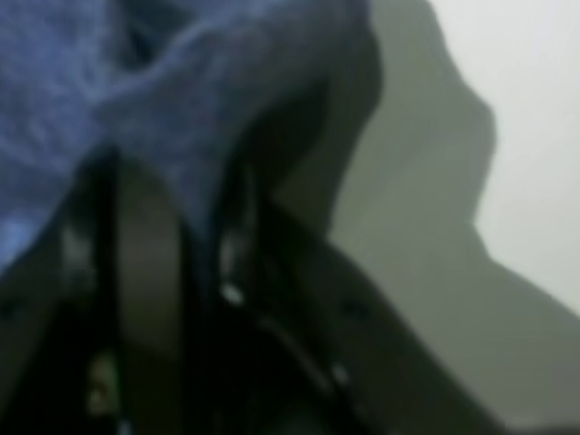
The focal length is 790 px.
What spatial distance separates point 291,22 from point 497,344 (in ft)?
0.18

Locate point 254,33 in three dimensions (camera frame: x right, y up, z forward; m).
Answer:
(-0.005, 0.024, 0.105)

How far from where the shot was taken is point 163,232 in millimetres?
92

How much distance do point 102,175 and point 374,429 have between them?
5.1 cm

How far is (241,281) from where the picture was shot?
0.09 m

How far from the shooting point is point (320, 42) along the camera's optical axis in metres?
0.11

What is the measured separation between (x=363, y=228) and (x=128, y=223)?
0.04m

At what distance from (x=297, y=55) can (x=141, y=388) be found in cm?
4.9

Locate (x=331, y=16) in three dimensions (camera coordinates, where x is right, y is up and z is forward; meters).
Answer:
(0.006, 0.028, 0.112)

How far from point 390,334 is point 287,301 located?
12 millimetres

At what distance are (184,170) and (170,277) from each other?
17 mm

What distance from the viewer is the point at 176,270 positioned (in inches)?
3.59

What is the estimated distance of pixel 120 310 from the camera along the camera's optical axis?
0.09m

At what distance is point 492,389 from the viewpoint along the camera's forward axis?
0.382 feet

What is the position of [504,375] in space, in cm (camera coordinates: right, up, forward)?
(3.1, -2.3, 11.6)

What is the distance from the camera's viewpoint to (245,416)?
9.4 centimetres

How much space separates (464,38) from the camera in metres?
0.11

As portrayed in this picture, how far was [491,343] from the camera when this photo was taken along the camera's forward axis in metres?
0.12
